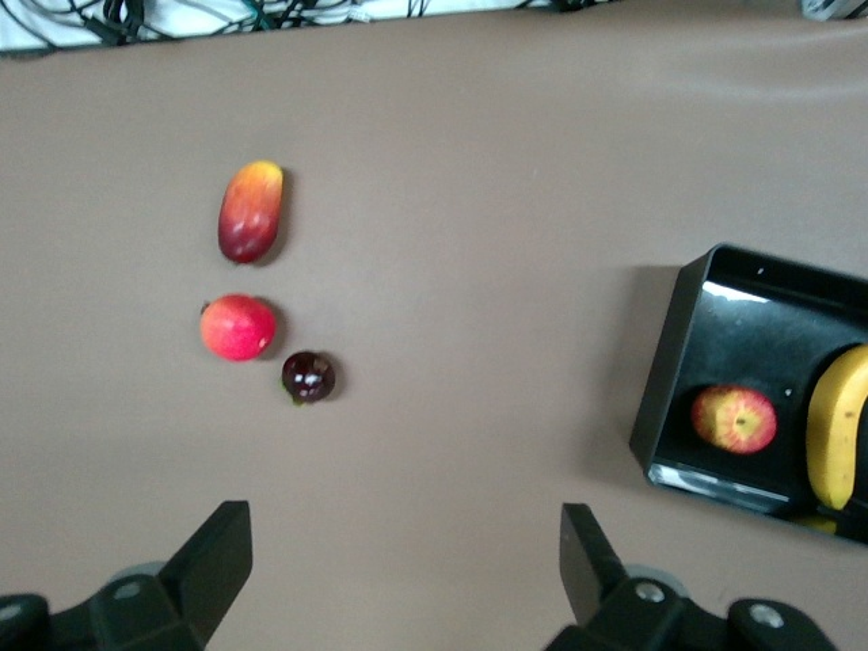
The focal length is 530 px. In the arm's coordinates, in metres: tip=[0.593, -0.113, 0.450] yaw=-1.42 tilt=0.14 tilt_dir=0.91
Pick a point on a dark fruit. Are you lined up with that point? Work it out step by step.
Dark fruit: pixel (308, 373)
Spot straight below the gripper: (469, 389)
Offset right in the picture ≈ -0.175 m
Offset up in the picture ≈ 0.026 m
Picture right, in the arm's axes = (cos(yaw), sin(yaw)) = (cos(-1.42), sin(-1.42)) = (0.150, -0.989)
Picture up, in the arm's axes = (-sin(yaw), cos(yaw)) = (0.989, 0.150)
Move = offset right × picture right + offset up × picture up = -0.175 × (0.150, -0.989) + 0.026 × (0.989, 0.150) = (-0.001, 0.177) m
Target = tip + move = (0.593, -0.113) + (-0.001, 0.177) = (0.592, 0.064) m
Length of the move = √((-0.001)² + 0.177²) = 0.177 m
Lined up (within 0.02 m)? 0.177 ≥ 0.02, so no
